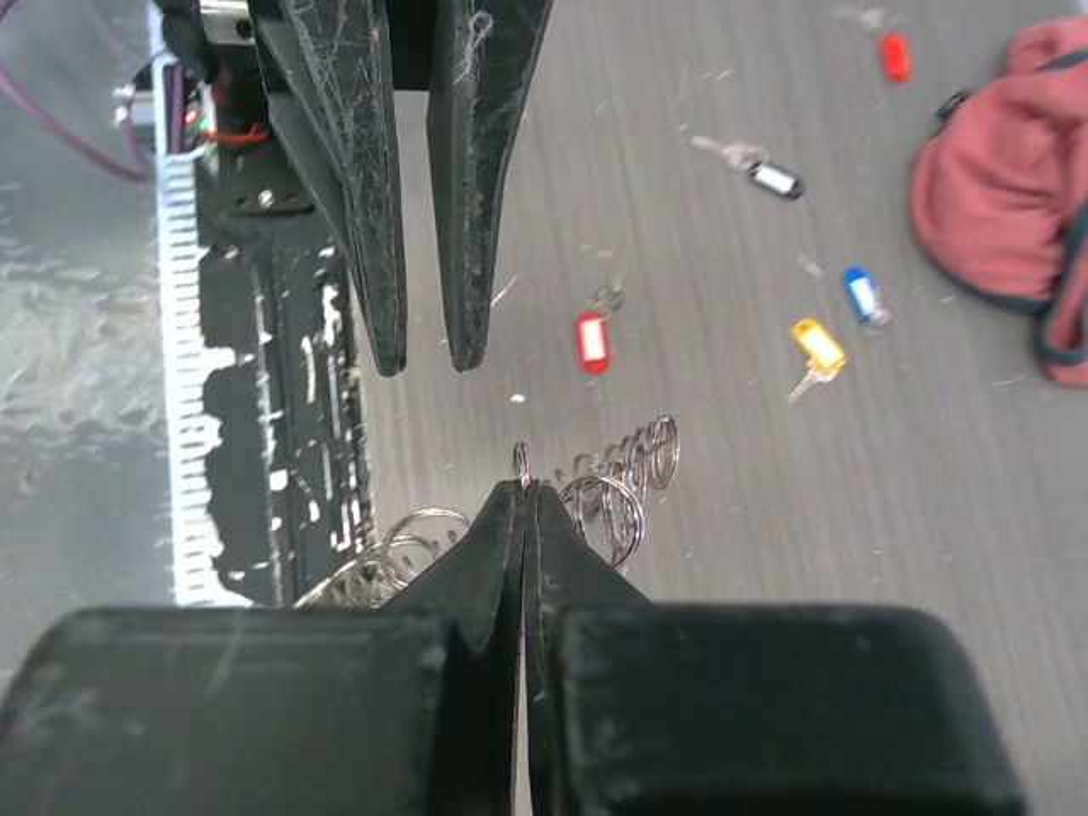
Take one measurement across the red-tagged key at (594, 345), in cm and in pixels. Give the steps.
Real span ≈ 5.0 cm
Edge pixels: (591, 311), (597, 374)
Span in pixels = √((597 − 591)² + (374 − 311)²) = 63 px
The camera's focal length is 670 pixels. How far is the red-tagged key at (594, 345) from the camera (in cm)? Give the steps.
Distance = focal length × real span ÷ span in pixels = 670 × 5.0 ÷ 63 = 53.2 cm
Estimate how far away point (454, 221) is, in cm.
13.5
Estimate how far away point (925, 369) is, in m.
0.55
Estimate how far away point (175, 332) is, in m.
0.49
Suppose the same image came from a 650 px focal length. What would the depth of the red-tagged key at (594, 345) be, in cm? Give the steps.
Distance = focal length × real span ÷ span in pixels = 650 × 5.0 ÷ 63 = 51.6 cm
